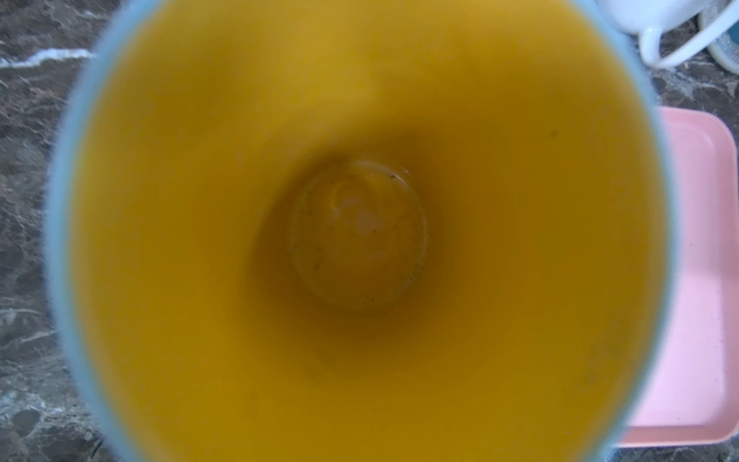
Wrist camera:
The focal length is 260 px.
Prompt: If I'm looking through this camera, how far away is the spot at pixel (400, 422)? Report lengths in cm. Answer in JSON.
Response: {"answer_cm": 5.7}

Prompt: When you look at this photo, can you tell me which of the two, the spot at pixel (379, 399) or the spot at pixel (65, 29), is positioned farther away from the camera that took it? Answer in JSON.
Response: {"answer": "spot at pixel (65, 29)"}

Prompt: How far into the scene is the spot at pixel (375, 400), counting from the camera? Report lengths in cm. Answer in JSON.
Response: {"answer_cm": 6.3}

Prompt: How far is the spot at pixel (65, 29) located from the spot at pixel (388, 363)? Report lengths in cm. Answer in JSON.
Response: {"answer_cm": 31.6}

Prompt: Give the depth of the spot at pixel (388, 363) relative to the camera. Report lengths in cm. Answer in JSON.
Response: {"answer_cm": 7.6}

